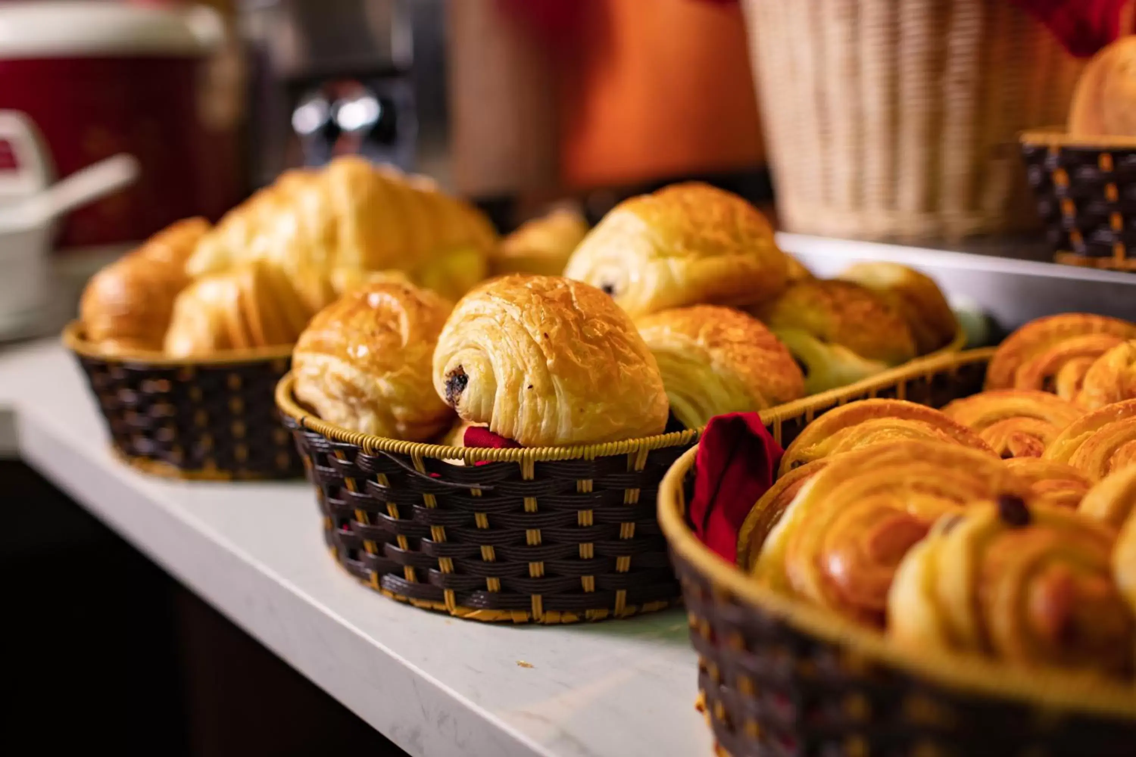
Distance from camera: which is greater, the danish pastry at (871, 521) or the woven basket at (191, 411)?
1) the danish pastry
2) the woven basket
Answer: 2
Which would the camera see as farther away: the golden croissant at (353, 229) or the dark woven basket at (494, 522)?
1) the golden croissant
2) the dark woven basket
Answer: 1
How wide do my fingers need to spread to hold the bread roll at (548, 365)?
1) 4.3 cm
2) 9.6 cm
3) 2.8 cm
4) 6.4 cm
Answer: 2
How long is the golden croissant at (353, 229), as best you can tell?
1) 25.6 cm
2) 39.8 cm
3) 16.5 cm
4) 10.6 cm
Answer: 3
depth from camera for the bread roll at (548, 365)
1) 63.6 cm
2) 137.1 cm
Answer: 1
